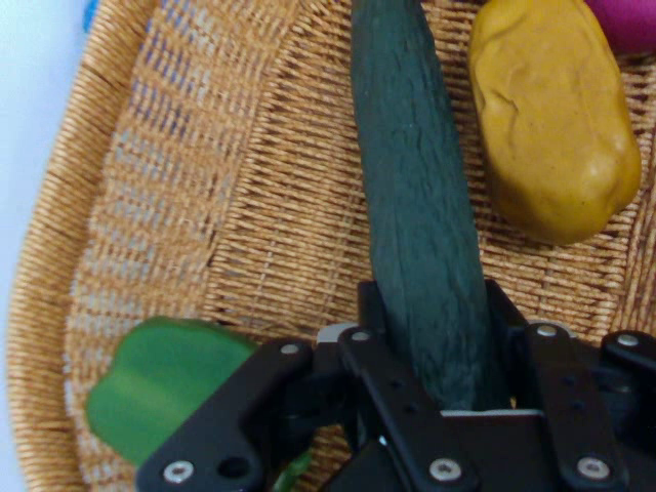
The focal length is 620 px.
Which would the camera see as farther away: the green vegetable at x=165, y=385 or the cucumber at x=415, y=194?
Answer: the green vegetable
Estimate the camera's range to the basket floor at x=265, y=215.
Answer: 29.3 centimeters
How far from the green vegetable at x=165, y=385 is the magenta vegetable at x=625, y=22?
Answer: 20.7 centimeters
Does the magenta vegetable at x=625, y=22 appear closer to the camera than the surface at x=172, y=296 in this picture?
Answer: yes
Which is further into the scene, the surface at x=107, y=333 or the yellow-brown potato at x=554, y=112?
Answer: the surface at x=107, y=333
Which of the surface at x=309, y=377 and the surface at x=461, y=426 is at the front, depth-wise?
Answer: the surface at x=461, y=426
